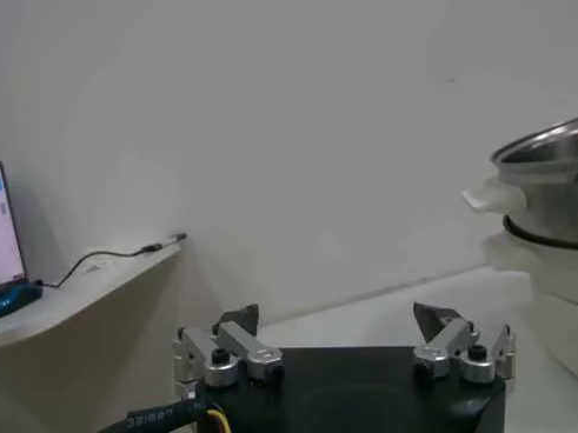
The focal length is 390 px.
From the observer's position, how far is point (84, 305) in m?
0.52

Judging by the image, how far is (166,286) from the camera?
0.80m

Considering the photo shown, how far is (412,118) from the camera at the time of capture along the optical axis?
643mm

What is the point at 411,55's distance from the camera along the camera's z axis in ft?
2.04

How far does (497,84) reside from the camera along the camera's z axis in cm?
60.8

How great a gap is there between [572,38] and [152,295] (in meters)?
0.87

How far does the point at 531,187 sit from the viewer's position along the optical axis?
310 mm

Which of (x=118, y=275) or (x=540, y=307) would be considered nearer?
(x=540, y=307)

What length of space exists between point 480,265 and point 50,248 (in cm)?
85.4

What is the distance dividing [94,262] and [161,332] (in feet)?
0.65

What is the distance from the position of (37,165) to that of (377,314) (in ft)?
2.33

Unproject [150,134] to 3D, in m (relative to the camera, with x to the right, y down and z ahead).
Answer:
(-0.254, -0.150, 0.732)

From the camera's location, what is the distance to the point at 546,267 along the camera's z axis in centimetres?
31.4

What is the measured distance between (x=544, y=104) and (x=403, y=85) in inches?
9.00

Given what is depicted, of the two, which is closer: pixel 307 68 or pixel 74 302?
pixel 74 302

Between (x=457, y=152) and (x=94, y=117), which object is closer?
(x=457, y=152)

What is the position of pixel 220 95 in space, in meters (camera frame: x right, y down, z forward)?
(-0.119, -0.211, 0.692)

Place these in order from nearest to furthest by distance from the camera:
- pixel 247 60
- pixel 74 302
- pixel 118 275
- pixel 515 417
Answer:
pixel 515 417 → pixel 74 302 → pixel 118 275 → pixel 247 60

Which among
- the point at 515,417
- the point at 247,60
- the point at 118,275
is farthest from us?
the point at 247,60

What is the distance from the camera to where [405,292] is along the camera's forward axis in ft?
2.26

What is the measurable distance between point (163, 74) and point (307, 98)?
261 millimetres

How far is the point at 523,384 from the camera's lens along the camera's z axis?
37.0cm

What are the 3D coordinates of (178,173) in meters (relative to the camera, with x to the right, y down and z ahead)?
(-0.205, -0.080, 0.741)
